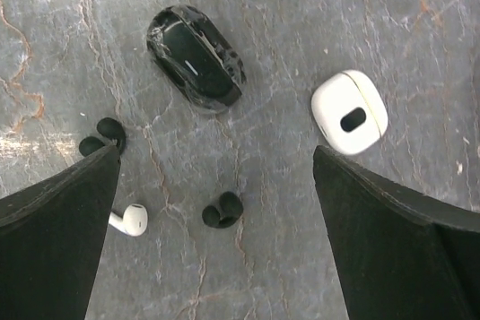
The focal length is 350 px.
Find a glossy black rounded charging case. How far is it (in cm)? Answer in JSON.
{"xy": [188, 48], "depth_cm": 19.0}
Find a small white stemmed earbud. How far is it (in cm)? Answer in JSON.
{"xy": [133, 225], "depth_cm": 20.5}
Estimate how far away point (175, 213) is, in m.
0.22
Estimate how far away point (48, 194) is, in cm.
9.5
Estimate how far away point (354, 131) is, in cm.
22.5
